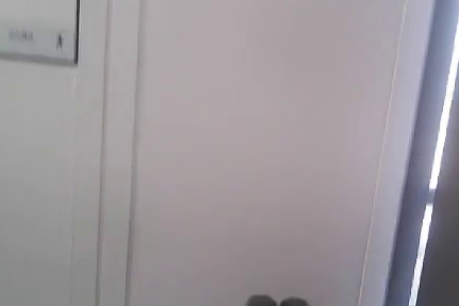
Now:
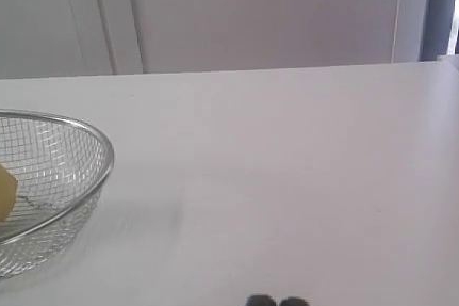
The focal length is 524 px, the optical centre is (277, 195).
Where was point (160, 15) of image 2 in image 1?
[153, 250]
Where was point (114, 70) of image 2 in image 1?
[99, 293]
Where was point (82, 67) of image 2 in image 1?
[70, 288]
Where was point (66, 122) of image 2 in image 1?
out of view
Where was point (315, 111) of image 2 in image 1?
out of view
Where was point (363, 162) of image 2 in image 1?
out of view
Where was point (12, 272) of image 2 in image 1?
out of view
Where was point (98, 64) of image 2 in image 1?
[86, 286]
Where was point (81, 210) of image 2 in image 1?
out of view
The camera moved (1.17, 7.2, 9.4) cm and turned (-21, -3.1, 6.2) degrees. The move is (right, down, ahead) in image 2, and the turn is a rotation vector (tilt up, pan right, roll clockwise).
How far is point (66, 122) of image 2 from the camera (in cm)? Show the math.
In image 1: out of view, so can't triangulate
Estimated depth ≈ 45.3 cm
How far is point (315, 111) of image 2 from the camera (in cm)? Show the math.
In image 1: out of view, so can't triangulate
Estimated depth ≈ 59.7 cm
